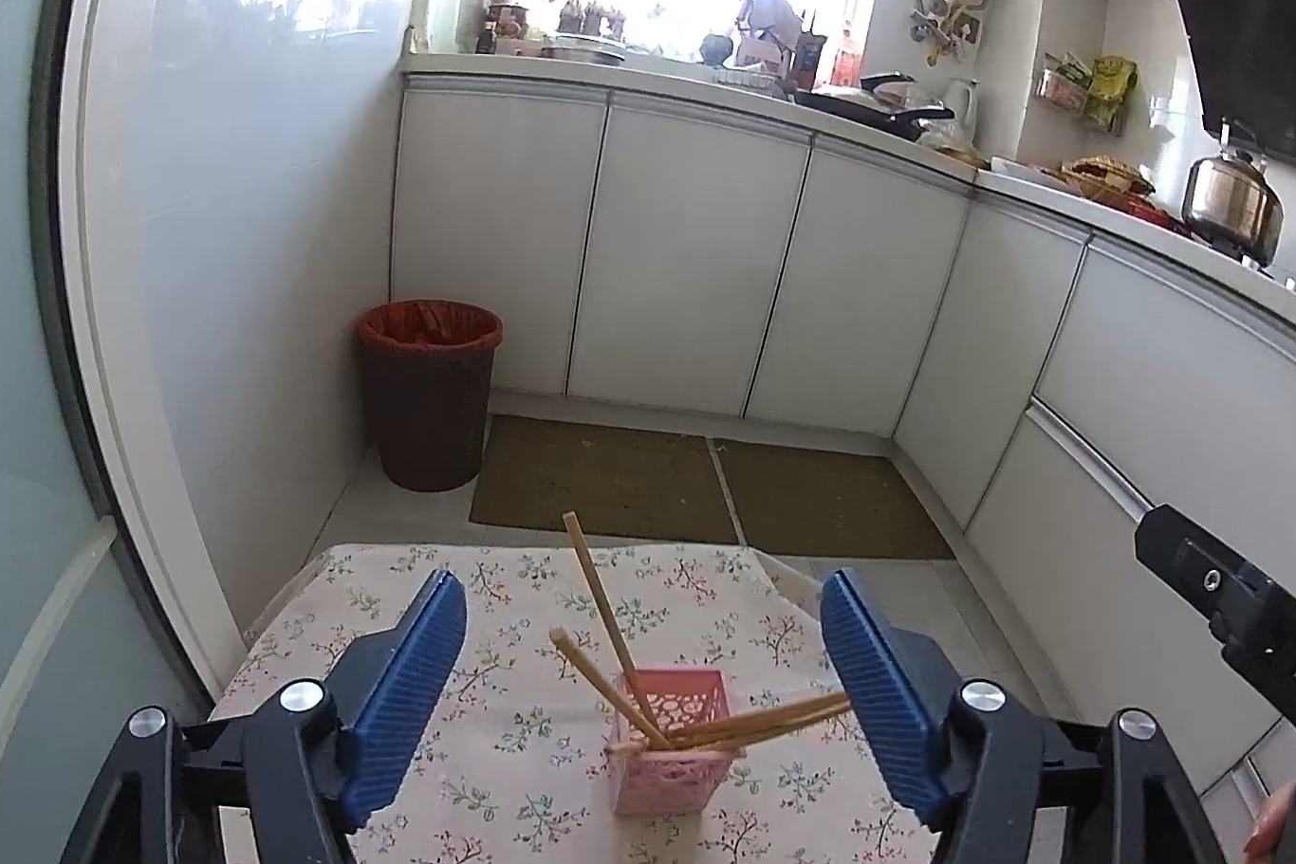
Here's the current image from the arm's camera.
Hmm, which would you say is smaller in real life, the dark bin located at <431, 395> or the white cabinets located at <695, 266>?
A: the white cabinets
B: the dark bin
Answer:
B
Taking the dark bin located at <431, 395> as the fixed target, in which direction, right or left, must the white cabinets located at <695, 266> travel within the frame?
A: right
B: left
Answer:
B
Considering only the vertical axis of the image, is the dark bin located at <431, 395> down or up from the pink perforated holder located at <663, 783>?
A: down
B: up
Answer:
B
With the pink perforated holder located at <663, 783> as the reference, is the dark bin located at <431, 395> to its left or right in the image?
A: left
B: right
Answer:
A
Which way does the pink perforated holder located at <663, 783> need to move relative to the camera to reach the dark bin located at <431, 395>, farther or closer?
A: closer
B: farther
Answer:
B
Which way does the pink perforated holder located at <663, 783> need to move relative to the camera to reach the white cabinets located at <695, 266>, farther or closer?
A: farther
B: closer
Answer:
A
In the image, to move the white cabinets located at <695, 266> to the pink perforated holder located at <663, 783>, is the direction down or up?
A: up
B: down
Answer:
B
